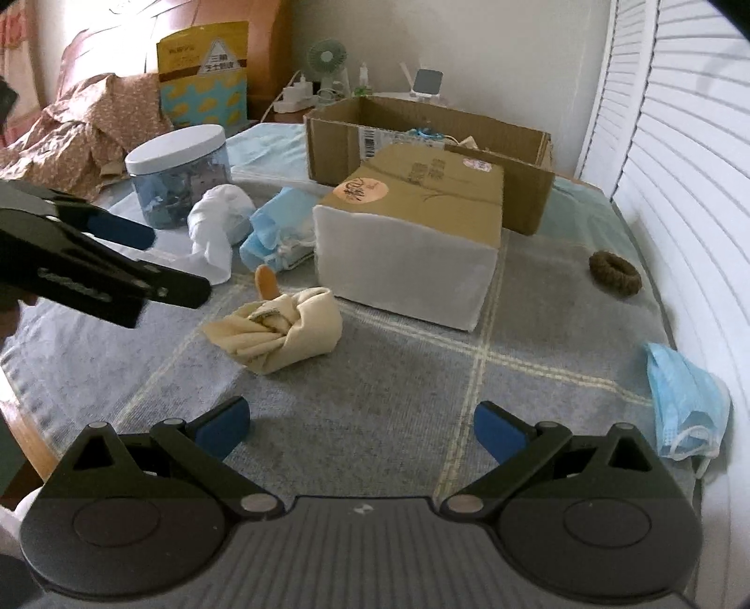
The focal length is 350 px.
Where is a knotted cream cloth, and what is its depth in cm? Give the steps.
Position in the image: (266, 335)
Edges: (224, 350), (338, 310)
Size in the image = sqrt((338 - 224)^2 + (350 - 310)^2) = 121 px
Real size: about 5.5 cm
Depth = focal length * real size / size in the image = 350 * 5.5 / 121 = 15.9 cm
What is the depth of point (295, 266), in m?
0.222
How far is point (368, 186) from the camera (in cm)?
18.2
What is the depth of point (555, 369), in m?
0.169
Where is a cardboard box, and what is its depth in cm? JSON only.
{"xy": [407, 235], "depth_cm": 16.2}
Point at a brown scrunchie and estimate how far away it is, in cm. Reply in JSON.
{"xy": [615, 273], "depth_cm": 19.9}
